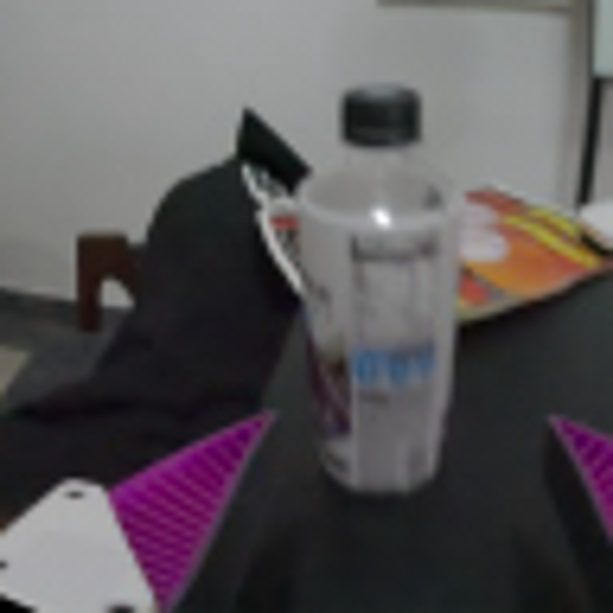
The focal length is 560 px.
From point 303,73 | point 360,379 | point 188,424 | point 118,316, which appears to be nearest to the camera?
point 360,379

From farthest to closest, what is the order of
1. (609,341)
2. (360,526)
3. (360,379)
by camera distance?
(609,341)
(360,526)
(360,379)

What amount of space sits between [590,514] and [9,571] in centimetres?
12.0

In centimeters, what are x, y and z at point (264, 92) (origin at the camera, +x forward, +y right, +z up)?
(126.4, -11.2, 50.1)

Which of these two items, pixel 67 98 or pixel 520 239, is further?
pixel 67 98

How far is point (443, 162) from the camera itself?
1.242 metres

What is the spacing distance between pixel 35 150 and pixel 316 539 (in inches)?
64.06

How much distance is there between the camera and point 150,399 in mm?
530

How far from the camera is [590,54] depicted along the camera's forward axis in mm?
667

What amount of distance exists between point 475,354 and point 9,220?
5.854 feet

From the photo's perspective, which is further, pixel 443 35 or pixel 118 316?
pixel 118 316

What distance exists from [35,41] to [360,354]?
5.159ft

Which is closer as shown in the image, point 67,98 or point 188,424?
point 188,424

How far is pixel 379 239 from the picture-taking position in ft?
0.628

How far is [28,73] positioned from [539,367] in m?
1.603

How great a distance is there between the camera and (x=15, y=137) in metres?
1.520

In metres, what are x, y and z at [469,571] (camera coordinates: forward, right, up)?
(0.225, 0.066, -0.123)

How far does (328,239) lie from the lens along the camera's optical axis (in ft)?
0.651

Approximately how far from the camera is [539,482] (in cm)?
26.2

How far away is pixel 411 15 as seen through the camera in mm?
1081

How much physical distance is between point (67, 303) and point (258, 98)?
1.028 metres

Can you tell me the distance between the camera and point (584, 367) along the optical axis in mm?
332

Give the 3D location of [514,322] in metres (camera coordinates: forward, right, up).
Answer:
(0.383, 0.147, -0.014)
